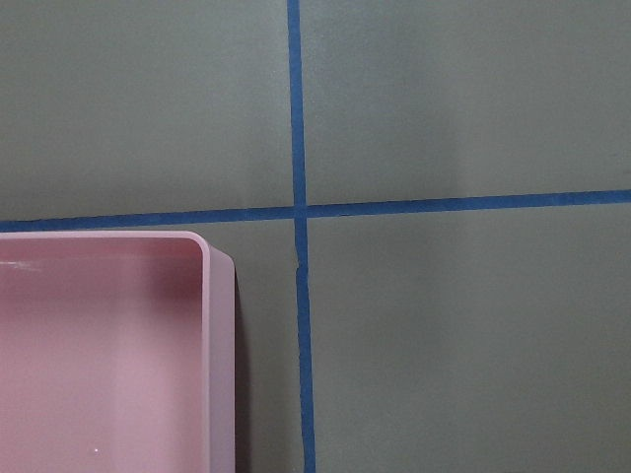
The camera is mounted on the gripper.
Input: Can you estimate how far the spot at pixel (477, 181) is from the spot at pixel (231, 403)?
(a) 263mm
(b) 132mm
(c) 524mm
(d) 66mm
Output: a
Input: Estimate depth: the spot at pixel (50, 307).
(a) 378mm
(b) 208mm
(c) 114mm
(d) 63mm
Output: a
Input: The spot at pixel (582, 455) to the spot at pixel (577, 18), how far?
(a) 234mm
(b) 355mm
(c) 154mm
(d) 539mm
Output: b
